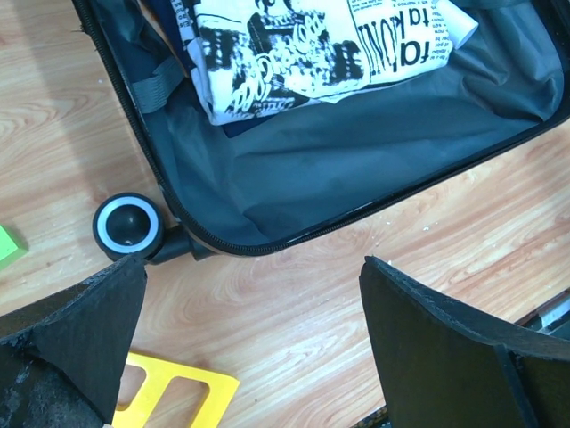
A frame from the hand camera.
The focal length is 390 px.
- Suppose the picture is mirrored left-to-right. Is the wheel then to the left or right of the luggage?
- Right
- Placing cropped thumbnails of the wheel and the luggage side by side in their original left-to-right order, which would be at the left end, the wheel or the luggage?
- The wheel
